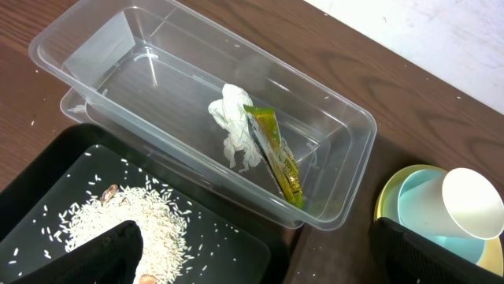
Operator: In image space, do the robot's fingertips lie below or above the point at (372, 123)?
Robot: below
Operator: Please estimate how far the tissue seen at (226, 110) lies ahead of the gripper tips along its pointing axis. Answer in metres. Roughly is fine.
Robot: approximately 0.22 m
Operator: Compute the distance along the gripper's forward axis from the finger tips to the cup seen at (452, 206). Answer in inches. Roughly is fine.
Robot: approximately 6 in
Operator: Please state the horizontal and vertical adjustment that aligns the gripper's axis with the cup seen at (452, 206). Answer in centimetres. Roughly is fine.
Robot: right: 21 cm / down: 11 cm
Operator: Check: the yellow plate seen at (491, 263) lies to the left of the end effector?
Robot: no
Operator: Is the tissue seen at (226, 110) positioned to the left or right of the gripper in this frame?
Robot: left
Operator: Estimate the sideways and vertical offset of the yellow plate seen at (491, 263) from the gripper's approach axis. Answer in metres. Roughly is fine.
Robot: right: 0.32 m / down: 0.22 m
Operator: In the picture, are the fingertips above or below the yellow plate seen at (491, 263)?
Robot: above
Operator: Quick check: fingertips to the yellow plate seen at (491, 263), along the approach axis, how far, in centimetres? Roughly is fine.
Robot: approximately 16 cm
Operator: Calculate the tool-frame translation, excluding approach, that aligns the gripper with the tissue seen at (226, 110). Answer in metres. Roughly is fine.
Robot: left: 0.03 m / down: 0.03 m
